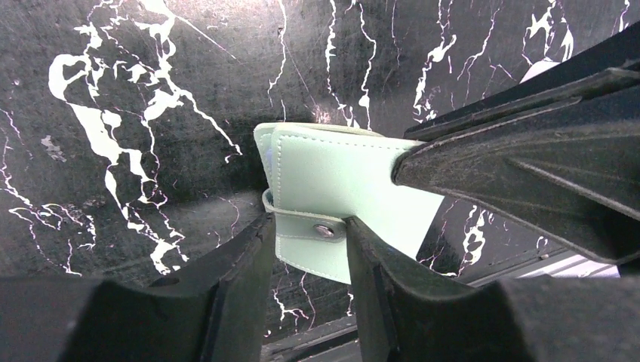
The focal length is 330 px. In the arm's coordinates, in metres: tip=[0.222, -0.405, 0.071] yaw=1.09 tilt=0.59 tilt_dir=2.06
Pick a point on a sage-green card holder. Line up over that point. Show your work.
Sage-green card holder: at (340, 170)
Where the gripper would land: (308, 222)
Offset right in the image: about 0.007 m
Offset up in the image: about 0.031 m
Image right, in the arm's axes = (cos(yaw), sin(yaw)) = (cos(1.09), sin(1.09)) = (0.462, 0.887)
Image up, in the arm's axes = (-sin(yaw), cos(yaw)) = (-0.887, 0.462)
Move = offset right * image right + offset up * image up = 0.007 * (0.462, 0.887) + 0.031 * (-0.887, 0.462) = (-0.024, 0.021) m
New position = tip + move = (0.222, -0.405) + (-0.024, 0.021) = (0.198, -0.384) m
Length of the move = sqrt((-0.024)^2 + 0.021^2) = 0.032 m
Already lined up (within 0.02 m)? 0.032 >= 0.02, so no
